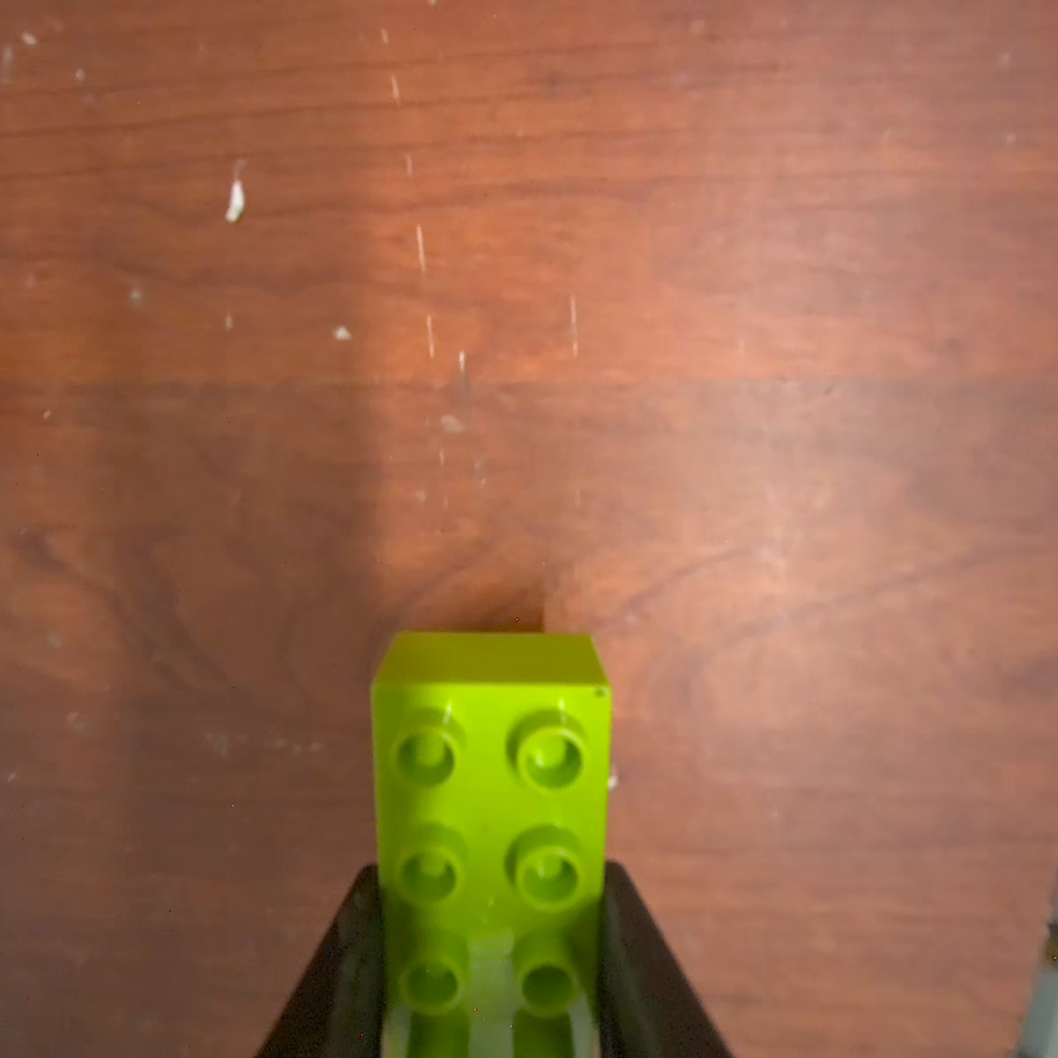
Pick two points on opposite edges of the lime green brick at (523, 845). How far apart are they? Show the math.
True size ~ 2.8 cm
Opposite edges: (378, 845), (603, 845)
Size in the image = 603 - 378 = 225 px
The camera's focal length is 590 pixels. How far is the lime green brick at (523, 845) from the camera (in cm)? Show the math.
Distance = focal length * true size / size in the image = 590 * 2.8 / 225 = 7.3 cm
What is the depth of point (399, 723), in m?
0.073
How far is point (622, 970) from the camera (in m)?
0.064
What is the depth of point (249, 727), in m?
0.127
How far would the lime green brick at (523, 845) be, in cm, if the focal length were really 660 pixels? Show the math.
Distance = focal length * true size / size in the image = 660 * 2.8 / 225 = 8.2 cm
